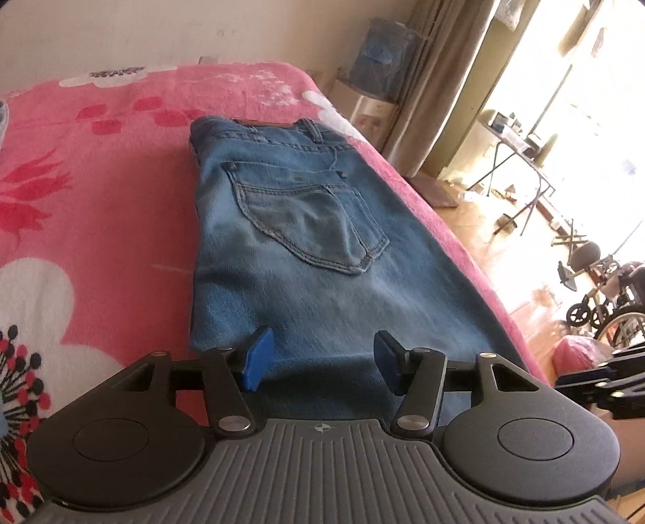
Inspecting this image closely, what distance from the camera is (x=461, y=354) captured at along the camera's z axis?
0.668 feet

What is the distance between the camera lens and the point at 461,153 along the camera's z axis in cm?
150.0

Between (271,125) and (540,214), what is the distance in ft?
8.541

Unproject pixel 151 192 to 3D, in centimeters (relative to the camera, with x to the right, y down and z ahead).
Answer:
(-14.8, -6.4, 22.9)

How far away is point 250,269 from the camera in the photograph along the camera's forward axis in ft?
0.577

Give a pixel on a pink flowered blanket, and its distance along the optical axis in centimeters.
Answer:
(100,169), 22.6 centimeters

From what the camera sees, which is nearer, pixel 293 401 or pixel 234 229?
pixel 293 401

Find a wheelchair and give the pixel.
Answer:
(605, 306)

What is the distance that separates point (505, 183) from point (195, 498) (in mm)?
2284

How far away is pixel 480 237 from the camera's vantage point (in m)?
1.416

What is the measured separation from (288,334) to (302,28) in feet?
4.504

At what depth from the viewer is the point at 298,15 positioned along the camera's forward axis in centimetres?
96.6

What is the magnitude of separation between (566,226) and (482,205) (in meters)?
1.053

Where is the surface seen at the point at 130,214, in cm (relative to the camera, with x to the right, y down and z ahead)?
(-15.4, -4.1, 20.7)

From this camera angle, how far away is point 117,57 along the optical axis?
772 mm

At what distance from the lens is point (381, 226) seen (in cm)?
26.1

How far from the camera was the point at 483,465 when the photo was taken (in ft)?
0.148

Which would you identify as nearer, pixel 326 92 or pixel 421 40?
pixel 421 40

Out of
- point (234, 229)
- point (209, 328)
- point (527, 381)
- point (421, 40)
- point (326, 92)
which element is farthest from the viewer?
point (326, 92)

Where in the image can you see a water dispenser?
(383, 53)
